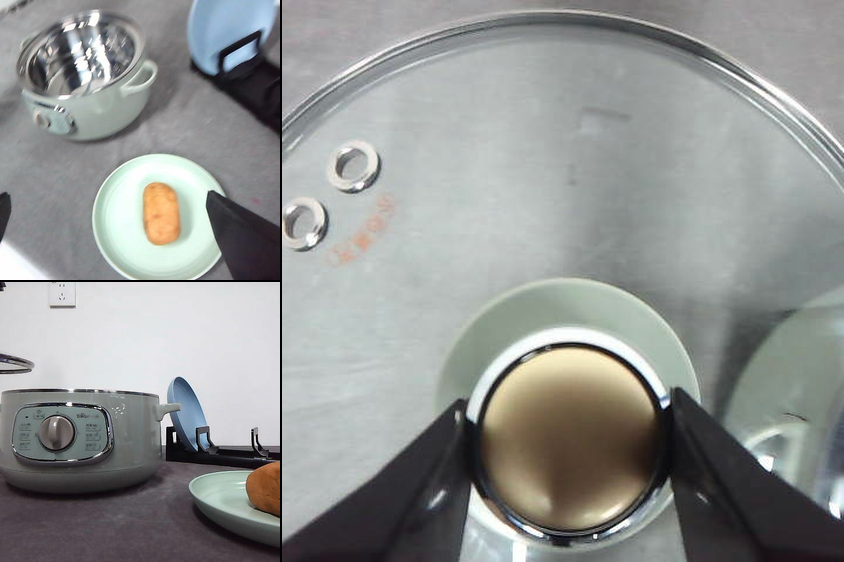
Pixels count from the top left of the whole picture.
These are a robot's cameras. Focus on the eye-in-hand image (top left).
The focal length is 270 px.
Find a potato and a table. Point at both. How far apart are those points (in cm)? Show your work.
Potato: at (162, 213), depth ≈ 38.3 cm
Table: at (211, 130), depth ≈ 50.3 cm
Offset across the image ≈ 16.6 cm
Depth offset = 50.3 - 38.3 = 12.0 cm
Straight-line distance = sqrt(offset across the image^2 + depth offset^2) = sqrt(16.6^2 + 12.0^2) = 20.5 cm
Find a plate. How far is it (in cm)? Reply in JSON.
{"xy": [115, 232], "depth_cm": 41.9}
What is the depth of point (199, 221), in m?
0.405
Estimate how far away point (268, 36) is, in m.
0.620
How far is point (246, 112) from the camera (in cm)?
51.1
